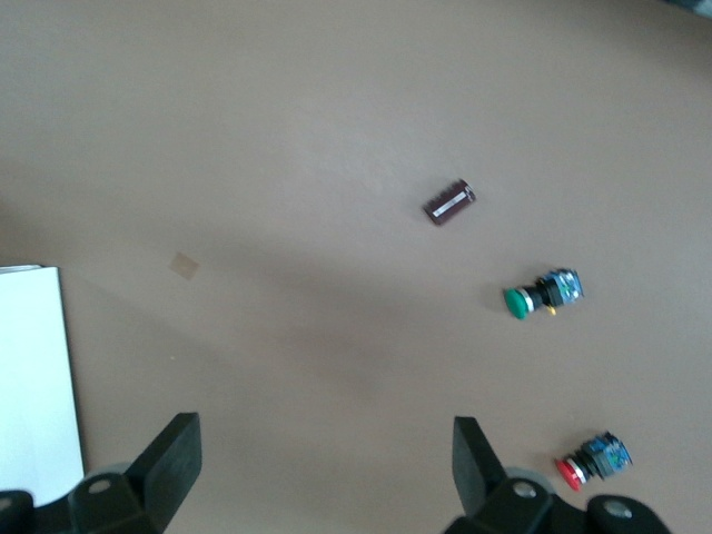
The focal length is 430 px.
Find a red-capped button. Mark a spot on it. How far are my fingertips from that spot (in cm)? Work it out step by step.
Where the fingertips would meet: pixel (330, 425), depth ≈ 16.4 cm
Red-capped button: pixel (590, 462), depth ≈ 51.9 cm
Forward = object depth − fingertip depth = 51.9 − 16.4 = 35.5 cm
Right of the fingertips ≈ 29.2 cm
Down from the fingertips ≈ 17.6 cm
Straight-line distance = √(forward² + right² + down²) = √(35.5² + 29.2² + 17.6²) = 49.2 cm
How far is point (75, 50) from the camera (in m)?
0.482
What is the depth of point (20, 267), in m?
0.493
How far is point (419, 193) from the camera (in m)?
0.498
